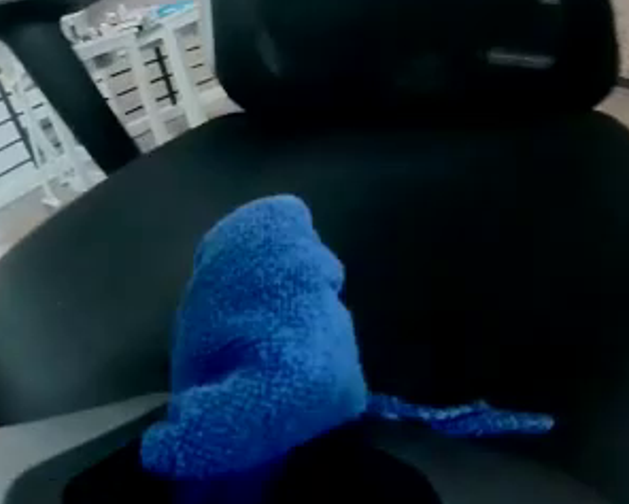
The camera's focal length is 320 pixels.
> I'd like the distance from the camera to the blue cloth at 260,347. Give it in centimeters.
8.1 cm
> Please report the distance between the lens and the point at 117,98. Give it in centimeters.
205.4 cm
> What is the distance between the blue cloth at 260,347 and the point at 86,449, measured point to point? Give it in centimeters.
4.9 cm
